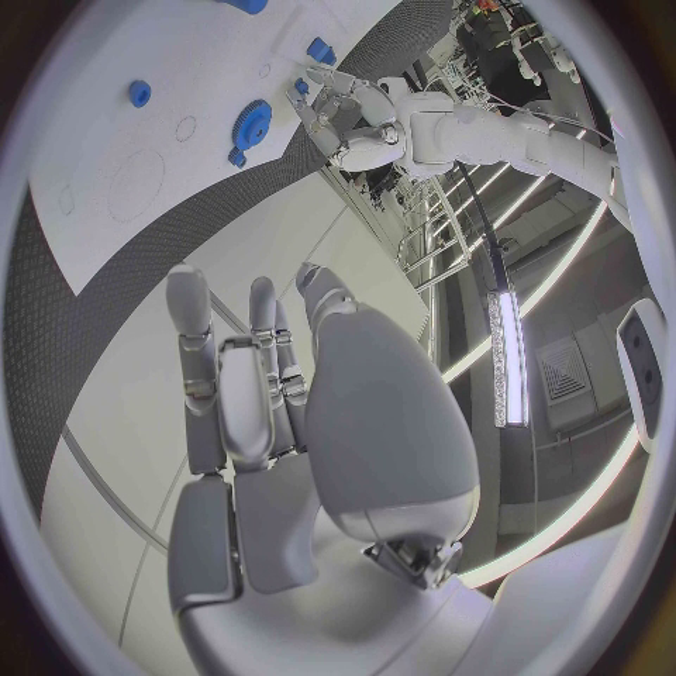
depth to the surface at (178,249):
24 cm.
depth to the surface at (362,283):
125 cm.
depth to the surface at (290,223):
105 cm.
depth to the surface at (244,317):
97 cm.
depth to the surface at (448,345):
241 cm.
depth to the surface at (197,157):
14 cm.
